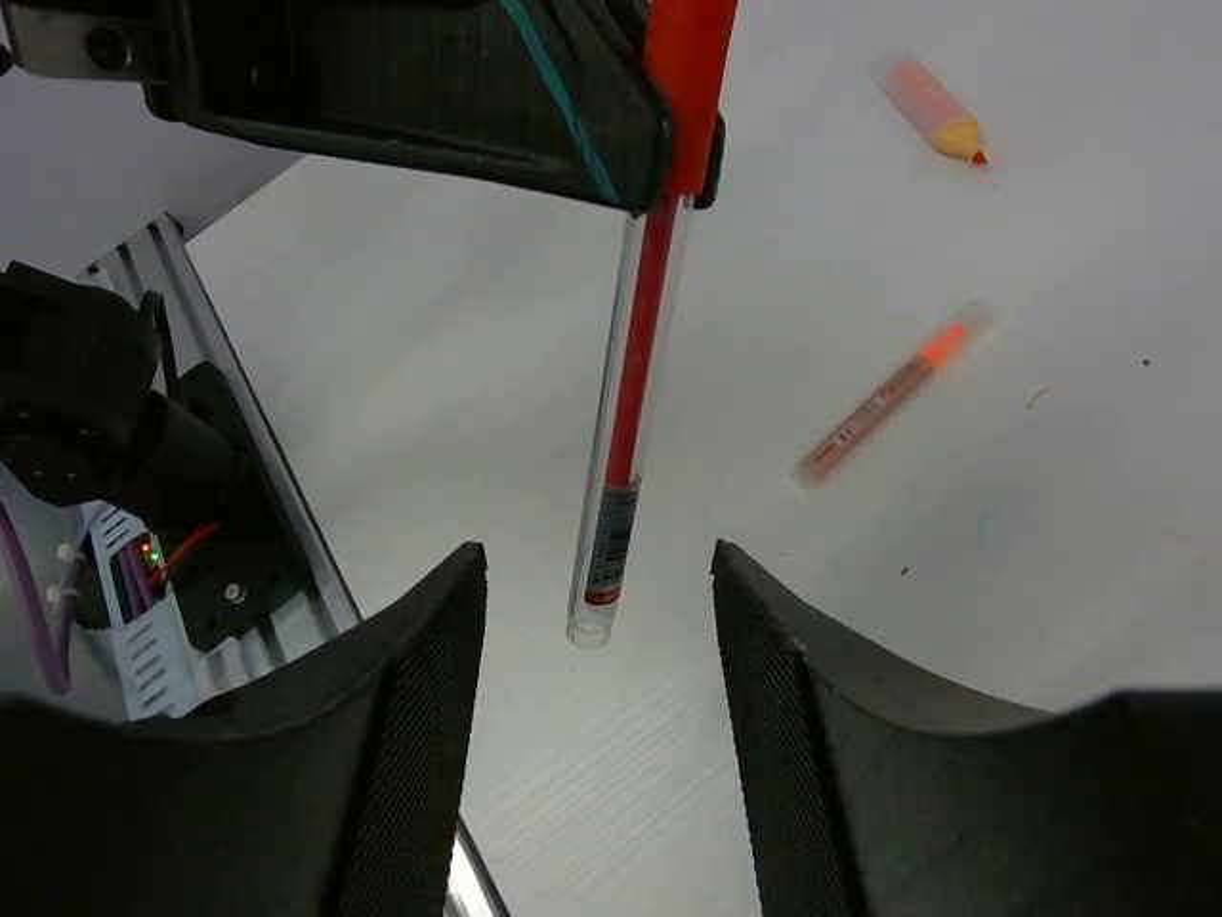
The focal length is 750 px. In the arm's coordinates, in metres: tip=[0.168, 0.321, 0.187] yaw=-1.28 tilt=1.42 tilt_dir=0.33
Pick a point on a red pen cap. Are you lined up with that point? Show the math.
Red pen cap: pixel (690, 29)
Where the gripper would land if it went straight down: (733, 736)
Error right in the picture ≈ 0.039 m (measured in the arm's xy plane; from this camera angle, the point appears left of the landing spot)
Error up in the picture ≈ 0.031 m
Picture right, in the arm's axes = (cos(yaw), sin(yaw)) = (cos(-1.28), sin(-1.28)) = (0.287, -0.958)
Picture up, in the arm's axes = (-sin(yaw), cos(yaw)) = (0.958, 0.287)
Move = error right · picture right + error up · picture up = 0.039 · (0.287, -0.958) + 0.031 · (0.958, 0.287) = (0.041, -0.028) m
Goal = tip + move = (0.168, 0.321) + (0.041, -0.028) = (0.209, 0.293) m
Length of the move = √(0.041² + (-0.028)²) = 0.050 m
Lined up (within 0.02 m)? 0.050 ≥ 0.02, so no
